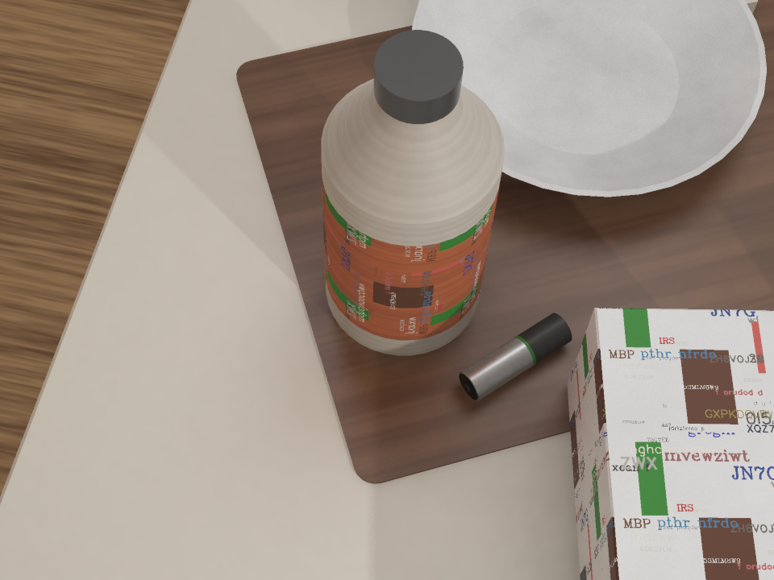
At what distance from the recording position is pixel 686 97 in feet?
2.026

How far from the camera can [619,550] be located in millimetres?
443

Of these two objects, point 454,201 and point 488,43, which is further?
point 488,43

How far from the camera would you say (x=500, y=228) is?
1.927 feet

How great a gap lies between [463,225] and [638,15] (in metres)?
0.226

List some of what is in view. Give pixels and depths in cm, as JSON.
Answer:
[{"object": "bottle", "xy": [409, 198], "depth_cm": 45.6}, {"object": "plate", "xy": [609, 85], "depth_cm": 62.2}]

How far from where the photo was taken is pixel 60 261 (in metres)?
1.308

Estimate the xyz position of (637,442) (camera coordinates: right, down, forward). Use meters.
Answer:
(0.089, 0.054, 0.462)

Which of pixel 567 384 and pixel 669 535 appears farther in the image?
pixel 567 384

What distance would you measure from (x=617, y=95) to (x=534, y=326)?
137 mm

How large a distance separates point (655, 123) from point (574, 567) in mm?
218

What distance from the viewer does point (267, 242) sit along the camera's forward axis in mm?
582

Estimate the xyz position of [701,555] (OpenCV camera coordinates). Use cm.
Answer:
(10.7, 9.1, 44.3)

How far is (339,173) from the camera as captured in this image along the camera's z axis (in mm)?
465

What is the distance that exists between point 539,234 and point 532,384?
7.4 cm

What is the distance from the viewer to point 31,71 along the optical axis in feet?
4.661

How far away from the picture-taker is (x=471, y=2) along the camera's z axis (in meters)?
0.633

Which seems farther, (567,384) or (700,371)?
(567,384)
